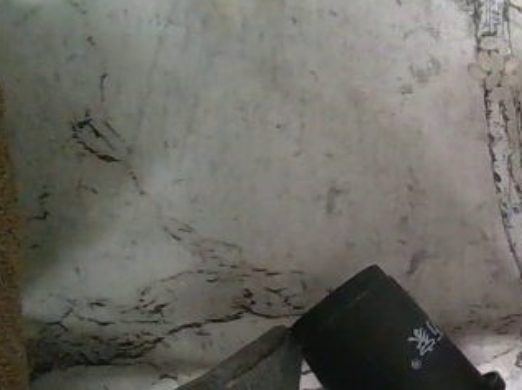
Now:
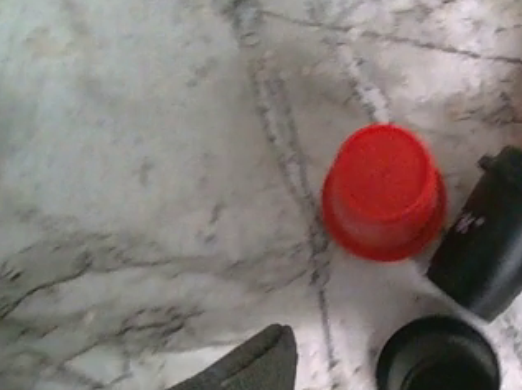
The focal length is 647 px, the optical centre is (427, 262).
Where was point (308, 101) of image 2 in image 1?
out of view
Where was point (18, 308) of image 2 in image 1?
[158, 348]
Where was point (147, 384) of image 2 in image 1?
out of view
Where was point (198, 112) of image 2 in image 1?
[409, 130]
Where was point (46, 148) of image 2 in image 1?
[210, 150]
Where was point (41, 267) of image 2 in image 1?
[191, 302]
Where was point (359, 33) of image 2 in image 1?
out of view
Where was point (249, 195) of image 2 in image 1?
[458, 246]
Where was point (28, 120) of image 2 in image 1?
[190, 109]
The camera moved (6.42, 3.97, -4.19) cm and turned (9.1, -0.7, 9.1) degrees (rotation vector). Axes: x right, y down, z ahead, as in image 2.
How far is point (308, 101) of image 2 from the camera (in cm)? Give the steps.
Match in image 1: out of view, so can't triangulate
Depth by eye ≈ 19.8 cm
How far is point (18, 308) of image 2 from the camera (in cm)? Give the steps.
Match in image 1: (158, 348)
Lens distortion: small
Without the rotation = (158, 348) rotated by (-9.1, 0.7, -9.1) degrees = (183, 498)
Disparity in y = 498 − 308 = 190 px
Pixels from centre = 498 − 262 = 236 px
Depth = (focal length × move down − pixels from centre × move ahead) / disparity = (647 × 3.97 − 236 × (-4.19)) / 190 = (2568.59 − (-988.84)) / 190 = 3557.43 / 190 = 18.7 cm
